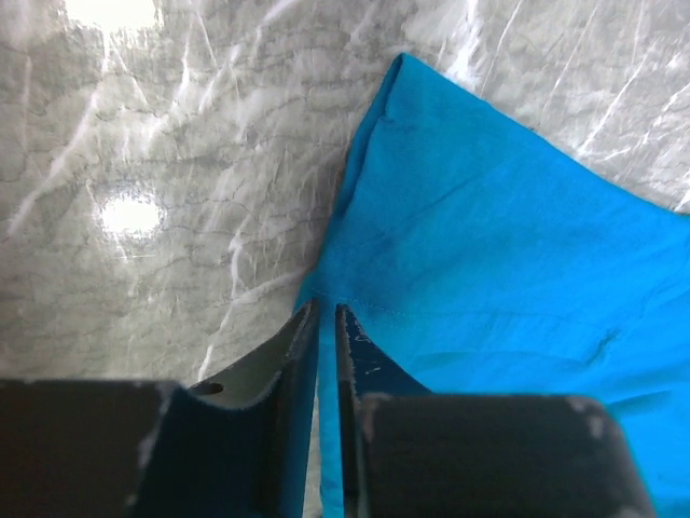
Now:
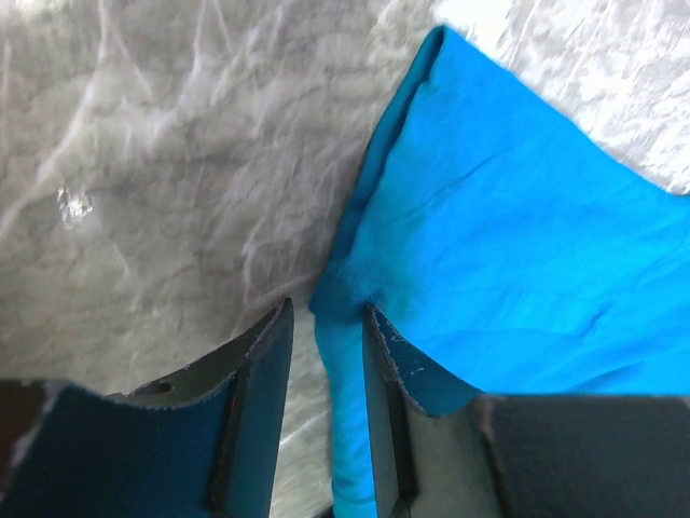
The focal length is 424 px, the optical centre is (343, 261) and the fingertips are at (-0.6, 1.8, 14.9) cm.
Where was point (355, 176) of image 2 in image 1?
[336, 182]
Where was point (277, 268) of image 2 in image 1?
[263, 264]
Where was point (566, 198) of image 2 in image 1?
[552, 220]
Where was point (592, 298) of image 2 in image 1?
[596, 322]
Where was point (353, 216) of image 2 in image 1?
[330, 227]
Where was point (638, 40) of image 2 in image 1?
[626, 54]
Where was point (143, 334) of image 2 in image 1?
[140, 318]
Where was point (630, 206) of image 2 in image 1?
[625, 228]
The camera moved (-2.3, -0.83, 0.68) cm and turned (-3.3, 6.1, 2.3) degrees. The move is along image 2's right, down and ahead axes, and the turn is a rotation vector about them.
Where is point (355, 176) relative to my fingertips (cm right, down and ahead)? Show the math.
In image 1: (336, 182)
Lens distortion: small
Corrected for the turn = (336, 182) rotated by (3.3, -6.1, -2.3) degrees = (286, 157)
Shift in x = 286 - 355 = -69 px
Pixels from centre = 286 - 343 = -57 px
Depth = (focal length * move right - pixels from centre * move ahead) / shift = (424 * (-2.3) - (-57) * 0.68) / (-69) = (-975.2 - (-38.76)) / (-69) = -936.44 / (-69) = 13.6 cm
Right of the camera = (x - centre x) * depth / focal length = (355 - 343) * 13.6 / 424 = 0.4 cm
Down from the camera = (y - centre y) * depth / focal length = (176 - 261) * 13.6 / 424 = -2.7 cm
Offset = (right, down, depth) - fingertips = (0.4, -2.7, 13.6) - (-0.6, 1.8, 14.9) = (1.0, -4.5, -1.3) cm
Would the fingertips close on that exact spot? no
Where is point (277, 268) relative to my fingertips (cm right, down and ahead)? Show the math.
In image 1: (263, 264)
Lens distortion: small
Corrected for the turn = (263, 264) rotated by (3.3, -6.1, -2.3) degrees = (215, 244)
Shift in x = 215 - 277 = -62 px
Pixels from centre = 215 - 343 = -128 px
Depth = (focal length * move right - pixels from centre * move ahead) / shift = (424 * (-2.3) - (-128) * 0.68) / (-62) = (-975.2 - (-87.04)) / (-62) = -888.16 / (-62) = 14.3 cm
Right of the camera = (x - centre x) * depth / focal length = (277 - 343) * 14.3 / 424 = -2.2 cm
Down from the camera = (y - centre y) * depth / focal length = (268 - 261) * 14.3 / 424 = 0.2 cm
Offset = (right, down, depth) - fingertips = (-2.2, 0.2, 14.3) - (-0.6, 1.8, 14.9) = (-1.6, -1.6, -0.6) cm
Would the fingertips close on that exact spot? maybe
